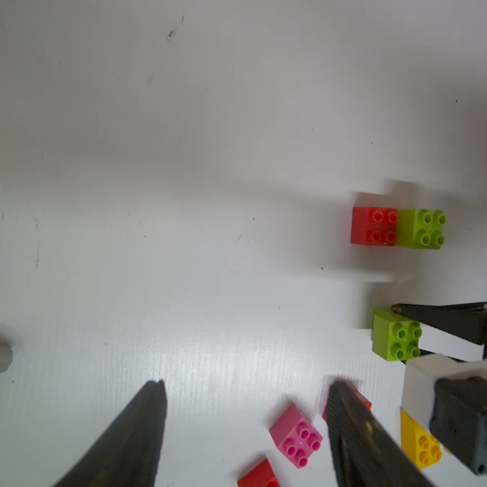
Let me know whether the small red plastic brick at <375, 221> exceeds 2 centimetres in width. yes
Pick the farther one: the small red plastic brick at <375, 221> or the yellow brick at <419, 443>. yellow brick
